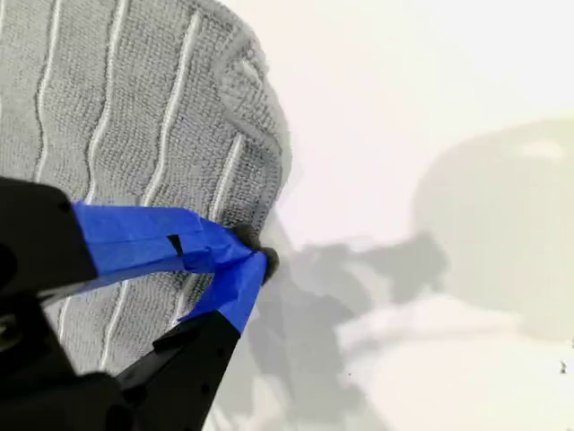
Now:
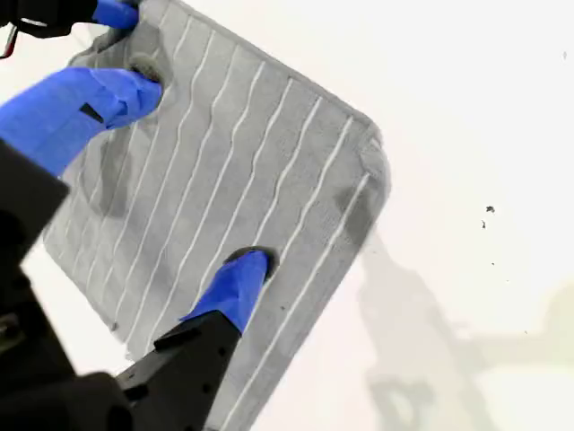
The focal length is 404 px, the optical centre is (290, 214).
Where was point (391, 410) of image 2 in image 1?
out of view
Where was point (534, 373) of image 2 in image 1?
out of view
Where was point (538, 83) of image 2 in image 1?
out of view
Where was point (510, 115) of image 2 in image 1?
out of view
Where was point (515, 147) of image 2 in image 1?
out of view
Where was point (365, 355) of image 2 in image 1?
out of view
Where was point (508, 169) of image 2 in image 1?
out of view
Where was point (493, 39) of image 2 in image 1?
out of view
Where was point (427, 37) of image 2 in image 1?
out of view
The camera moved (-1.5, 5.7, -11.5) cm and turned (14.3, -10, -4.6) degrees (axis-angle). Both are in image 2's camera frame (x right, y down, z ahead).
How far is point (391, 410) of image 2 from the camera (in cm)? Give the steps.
Match in image 1: out of view, so can't triangulate
Depth by eye: about 24.4 cm
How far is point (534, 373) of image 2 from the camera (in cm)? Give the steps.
Match in image 1: out of view, so can't triangulate
Depth by eye: about 20.1 cm
